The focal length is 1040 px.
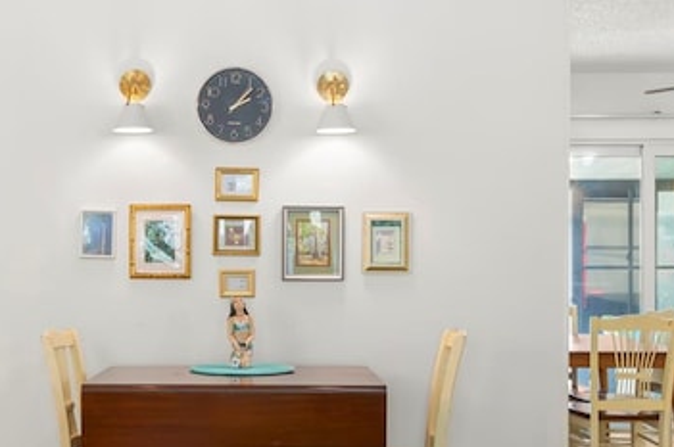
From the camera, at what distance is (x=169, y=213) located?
3.70 metres

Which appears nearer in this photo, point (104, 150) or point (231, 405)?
point (231, 405)

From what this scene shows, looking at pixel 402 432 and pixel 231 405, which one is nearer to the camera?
pixel 231 405

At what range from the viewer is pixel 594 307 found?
22.1 feet

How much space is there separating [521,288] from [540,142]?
0.53 m

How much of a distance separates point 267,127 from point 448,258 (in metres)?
0.80

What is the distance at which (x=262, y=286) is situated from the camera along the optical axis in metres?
3.74

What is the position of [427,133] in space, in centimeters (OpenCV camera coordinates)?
(32, -33, 382)

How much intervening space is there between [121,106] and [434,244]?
48.7 inches

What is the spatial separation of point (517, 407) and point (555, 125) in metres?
1.02

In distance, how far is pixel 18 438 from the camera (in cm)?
361

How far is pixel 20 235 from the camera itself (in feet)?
12.0

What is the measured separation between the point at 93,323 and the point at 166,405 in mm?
773

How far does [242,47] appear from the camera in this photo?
3766 mm

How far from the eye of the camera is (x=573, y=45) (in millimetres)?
5915

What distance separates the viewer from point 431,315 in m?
3.78

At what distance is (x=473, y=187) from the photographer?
3.82 m

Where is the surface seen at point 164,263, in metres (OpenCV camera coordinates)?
(-0.62, 0.14, 3.69)

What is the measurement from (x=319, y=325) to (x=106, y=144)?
39.7 inches

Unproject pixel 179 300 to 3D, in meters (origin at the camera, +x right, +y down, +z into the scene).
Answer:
(-0.57, 0.28, 3.70)
